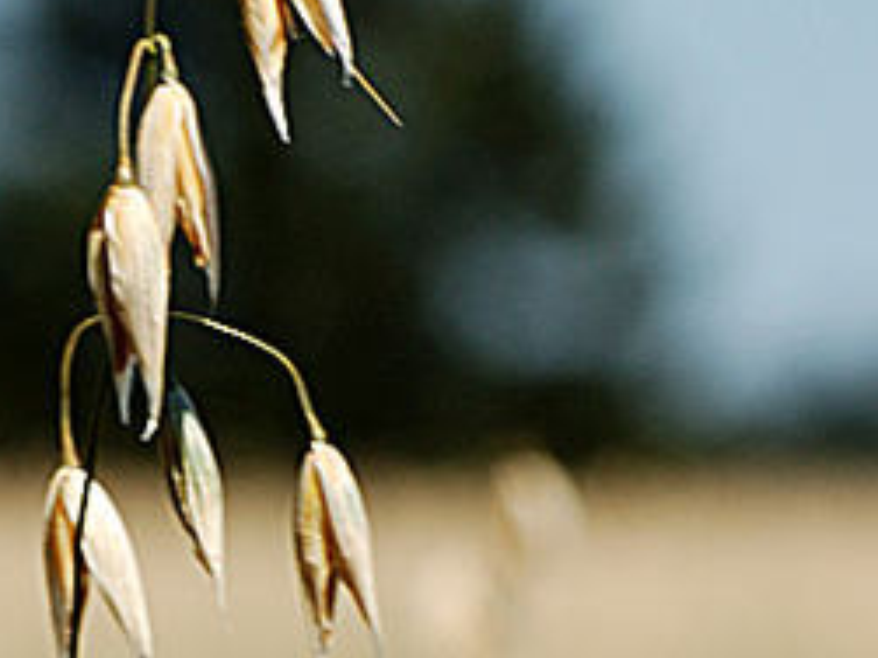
- the pale husk at 131,295 real width (centimetres): 0.6
- real length of the pale husk at 131,295 (centimetres): 2.3
